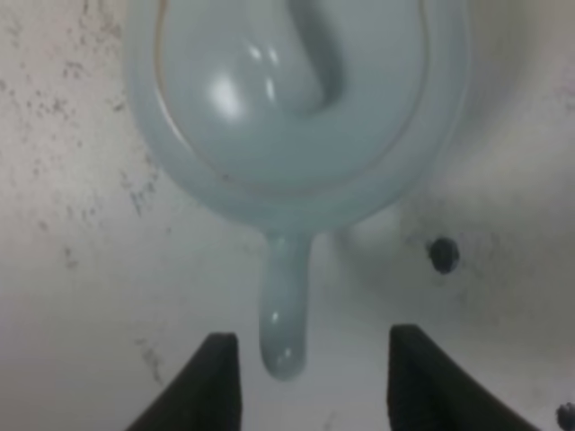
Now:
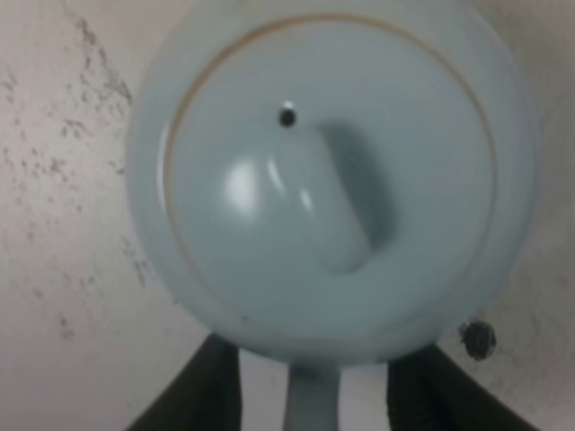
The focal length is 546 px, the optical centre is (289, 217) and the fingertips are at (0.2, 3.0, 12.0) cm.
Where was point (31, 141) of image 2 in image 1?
[36, 83]
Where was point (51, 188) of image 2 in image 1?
[54, 126]
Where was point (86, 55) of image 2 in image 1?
[84, 1]
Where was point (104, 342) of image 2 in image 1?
[105, 270]
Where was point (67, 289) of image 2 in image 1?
[71, 221]
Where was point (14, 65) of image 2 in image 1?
[19, 11]
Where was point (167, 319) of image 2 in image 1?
[162, 245]
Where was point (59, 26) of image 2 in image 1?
out of view
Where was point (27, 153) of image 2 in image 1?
[32, 95]
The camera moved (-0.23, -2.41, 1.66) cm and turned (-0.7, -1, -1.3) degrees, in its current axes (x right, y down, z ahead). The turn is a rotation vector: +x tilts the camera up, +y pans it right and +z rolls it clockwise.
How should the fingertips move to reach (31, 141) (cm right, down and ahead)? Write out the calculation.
In image 1: (36, 83)
Lens distortion: small
With the camera's turn undone = (36, 83) rotated by (0.7, 1, 1.3) degrees = (50, 71)
Parallax in y = 71 - 141 = -70 px
Pixels from centre = 71 - 217 = -146 px
Depth = (focal length * move down - pixels from centre * move ahead) / parallax = (546 * (-2.41) - (-146) * 1.66) / (-70) = (-1315.86 - (-242.36)) / (-70) = -1073.5 / (-70) = 15.3 cm
Right of the camera = (x - centre x) * depth / focal length = (31 - 289) * 15.3 / 546 = -7.2 cm
Down from the camera = (y - centre y) * depth / focal length = (141 - 217) * 15.3 / 546 = -2.1 cm
Offset = (right, down, depth) - fingertips = (-7.2, -2.1, 15.3) - (0.2, 3.0, 12.0) = (-7.4, -5.1, 3.3) cm
Between the fingers? no
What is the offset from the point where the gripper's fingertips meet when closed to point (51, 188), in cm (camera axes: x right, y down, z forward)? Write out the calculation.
In image 1: (54, 126)
Lens distortion: small
With the camera's turn undone = (54, 126) rotated by (0.7, 1, 1.3) degrees = (67, 115)
Parallax in y = 115 - 188 = -73 px
Pixels from centre = 115 - 217 = -102 px
Depth = (focal length * move down - pixels from centre * move ahead) / parallax = (546 * (-2.41) - (-102) * 1.66) / (-73) = (-1315.86 - (-169.32)) / (-73) = -1146.54 / (-73) = 15.7 cm
Right of the camera = (x - centre x) * depth / focal length = (51 - 289) * 15.7 / 546 = -6.8 cm
Down from the camera = (y - centre y) * depth / focal length = (188 - 217) * 15.7 / 546 = -0.8 cm
Offset = (right, down, depth) - fingertips = (-6.8, -0.8, 15.7) - (0.2, 3.0, 12.0) = (-7.0, -3.8, 3.7) cm
Between the fingers? no
